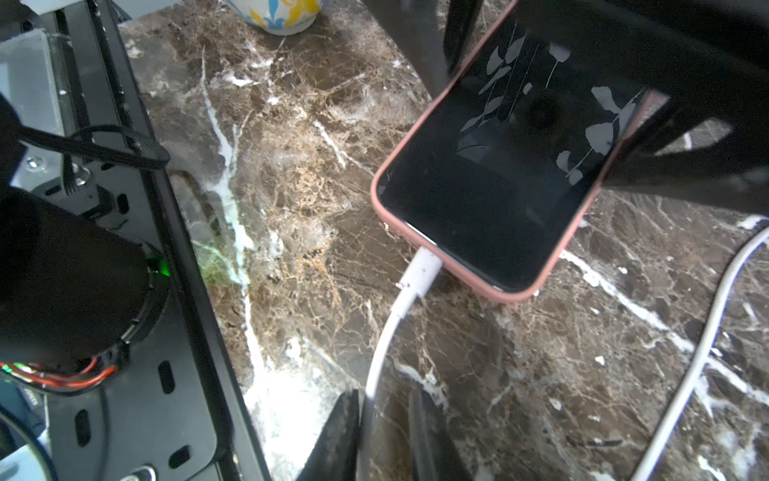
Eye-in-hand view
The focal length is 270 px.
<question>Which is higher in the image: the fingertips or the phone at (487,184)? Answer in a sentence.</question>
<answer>The phone at (487,184) is higher in the image.</answer>
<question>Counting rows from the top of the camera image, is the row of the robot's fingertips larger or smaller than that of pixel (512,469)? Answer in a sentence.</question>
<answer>The row number is smaller for the robot's fingertips.</answer>
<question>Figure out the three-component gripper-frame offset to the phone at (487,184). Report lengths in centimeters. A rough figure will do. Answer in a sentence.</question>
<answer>Shift 4 centimetres right, 6 centimetres up and 4 centimetres forward.</answer>
